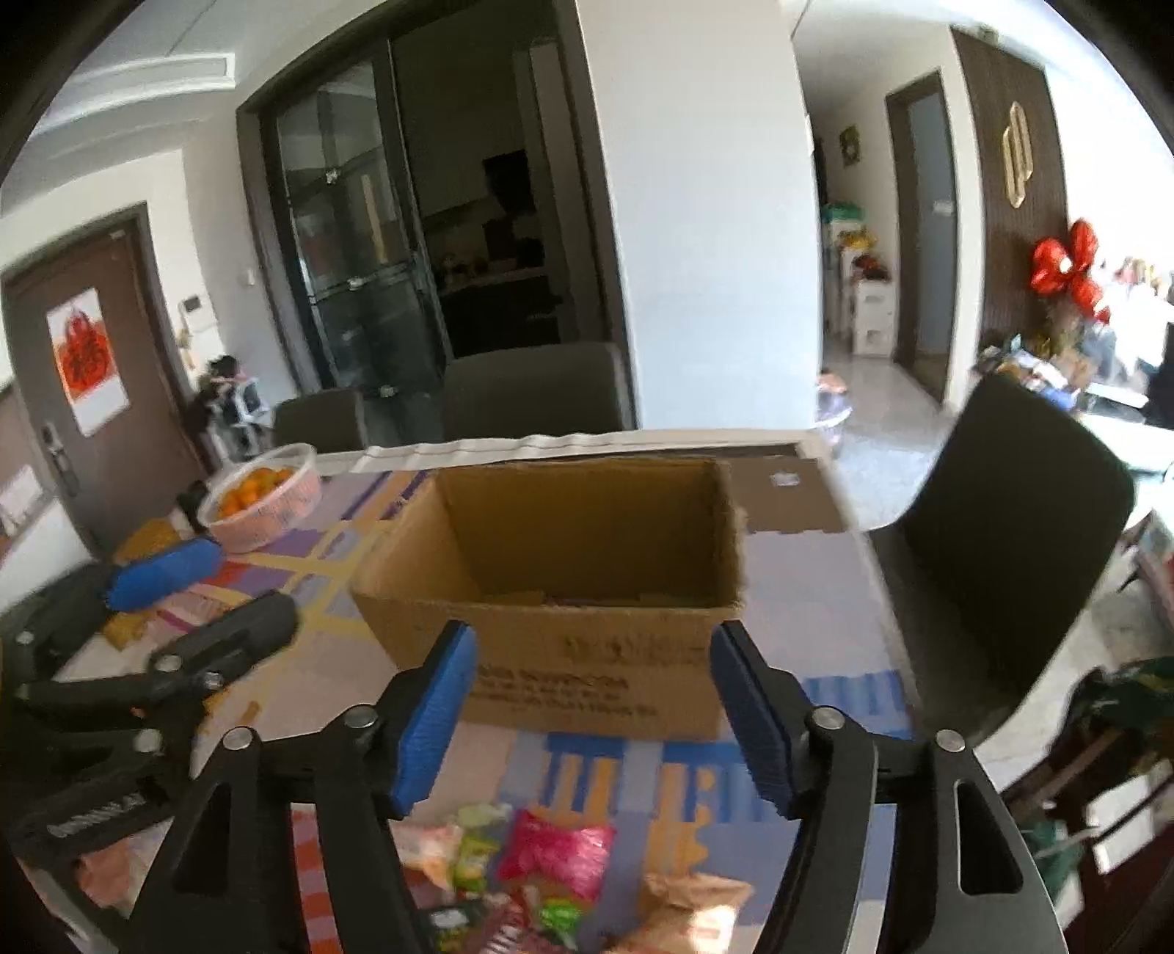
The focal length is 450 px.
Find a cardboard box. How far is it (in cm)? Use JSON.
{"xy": [593, 577], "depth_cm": 39.3}
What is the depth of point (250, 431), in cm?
173.2
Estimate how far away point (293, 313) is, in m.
1.589
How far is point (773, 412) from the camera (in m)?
1.385
